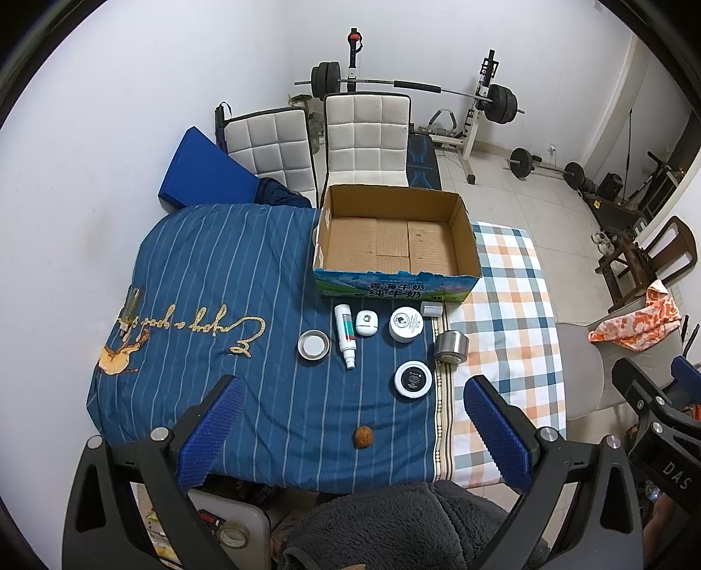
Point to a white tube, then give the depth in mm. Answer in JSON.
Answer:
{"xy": [345, 334], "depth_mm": 517}

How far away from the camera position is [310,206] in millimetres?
1109

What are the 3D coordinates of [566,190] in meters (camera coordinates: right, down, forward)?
(2.190, -1.100, 1.941)

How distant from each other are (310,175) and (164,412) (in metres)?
1.056

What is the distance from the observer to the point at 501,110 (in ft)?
4.310

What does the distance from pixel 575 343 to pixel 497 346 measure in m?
0.643

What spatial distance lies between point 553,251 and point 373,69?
1.909 metres

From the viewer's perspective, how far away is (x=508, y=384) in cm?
48.5

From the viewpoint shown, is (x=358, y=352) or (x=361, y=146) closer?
(x=358, y=352)

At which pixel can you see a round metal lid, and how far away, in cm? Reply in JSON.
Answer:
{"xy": [313, 345], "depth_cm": 52.1}

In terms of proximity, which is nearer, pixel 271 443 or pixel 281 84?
pixel 271 443

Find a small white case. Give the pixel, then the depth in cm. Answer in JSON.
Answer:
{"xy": [366, 323], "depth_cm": 53.8}

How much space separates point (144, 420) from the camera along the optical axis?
0.415 meters

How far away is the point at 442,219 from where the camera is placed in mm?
666

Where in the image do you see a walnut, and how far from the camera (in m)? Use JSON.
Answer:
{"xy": [363, 436], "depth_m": 0.431}

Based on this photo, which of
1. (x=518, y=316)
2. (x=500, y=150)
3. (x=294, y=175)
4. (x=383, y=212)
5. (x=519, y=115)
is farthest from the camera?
(x=500, y=150)

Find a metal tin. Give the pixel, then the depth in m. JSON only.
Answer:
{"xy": [451, 347], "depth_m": 0.475}

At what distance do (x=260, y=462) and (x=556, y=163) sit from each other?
3.253 m

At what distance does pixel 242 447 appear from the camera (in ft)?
1.403

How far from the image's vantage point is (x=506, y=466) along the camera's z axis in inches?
2.67

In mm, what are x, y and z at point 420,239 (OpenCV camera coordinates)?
(170, -146, 648)

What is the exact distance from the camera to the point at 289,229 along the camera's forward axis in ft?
2.186

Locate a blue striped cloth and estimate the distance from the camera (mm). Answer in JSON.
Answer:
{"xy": [211, 285], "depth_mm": 585}
